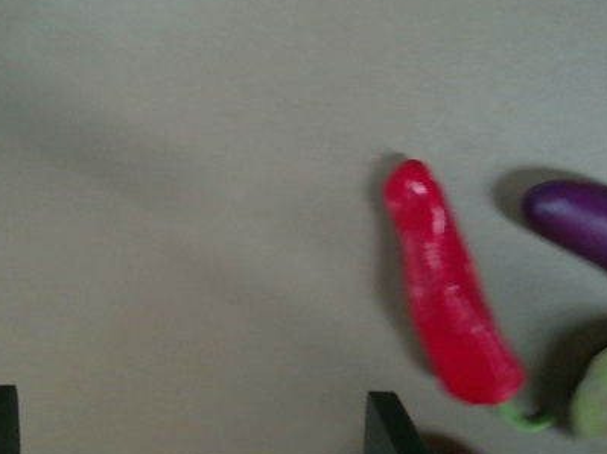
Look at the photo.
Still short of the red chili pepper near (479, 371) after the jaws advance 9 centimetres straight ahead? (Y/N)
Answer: Y.
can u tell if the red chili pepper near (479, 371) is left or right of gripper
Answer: Right.
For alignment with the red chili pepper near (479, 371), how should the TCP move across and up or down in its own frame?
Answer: Right: 13.6 centimetres; down: 3.4 centimetres.
